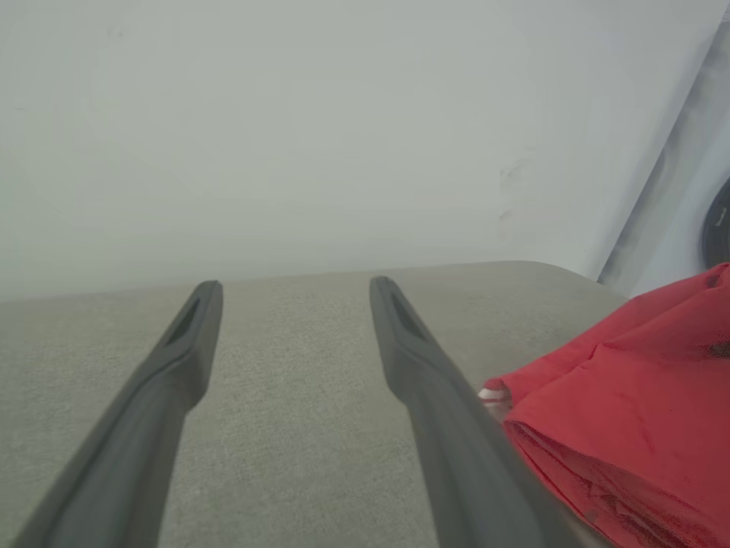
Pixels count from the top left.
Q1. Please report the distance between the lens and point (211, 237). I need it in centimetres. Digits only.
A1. 55.8

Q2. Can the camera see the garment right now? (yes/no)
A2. Yes

